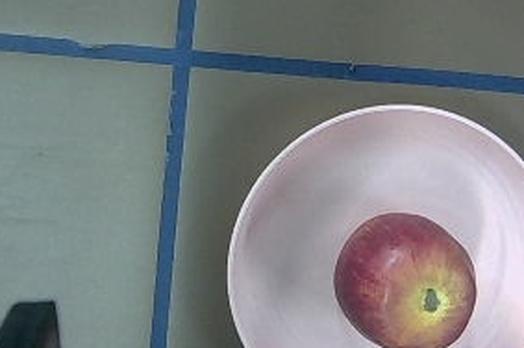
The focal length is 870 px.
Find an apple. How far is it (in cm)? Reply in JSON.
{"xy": [404, 284], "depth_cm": 45.6}
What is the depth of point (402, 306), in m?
0.457
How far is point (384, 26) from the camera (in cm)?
51.5
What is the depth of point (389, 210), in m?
0.523
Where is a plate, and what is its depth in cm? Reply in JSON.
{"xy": [287, 230], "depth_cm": 51.8}
